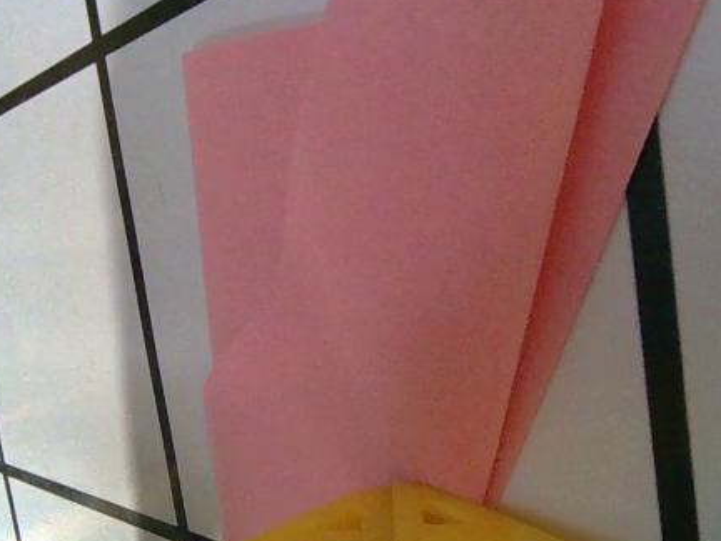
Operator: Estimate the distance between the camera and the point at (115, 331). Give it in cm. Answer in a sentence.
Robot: The range from the camera to the point at (115, 331) is 14.2 cm.
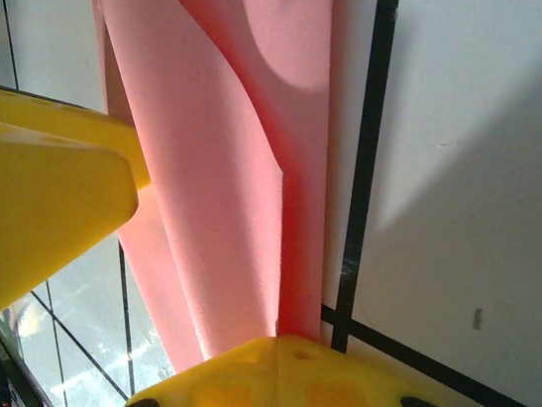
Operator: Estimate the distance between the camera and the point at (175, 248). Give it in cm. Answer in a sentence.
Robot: The range from the camera to the point at (175, 248) is 11.1 cm.
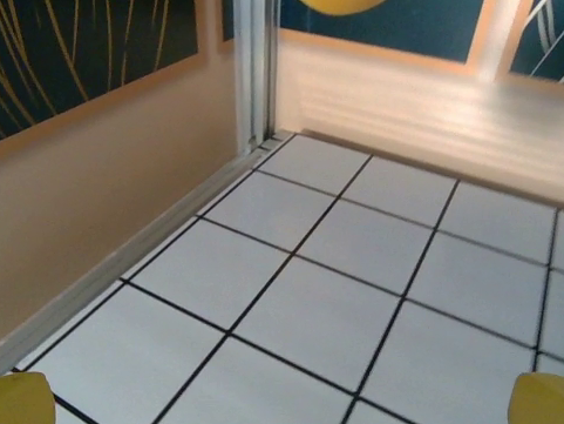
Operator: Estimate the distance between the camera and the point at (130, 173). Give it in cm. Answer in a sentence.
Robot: The range from the camera to the point at (130, 173) is 44.5 cm.
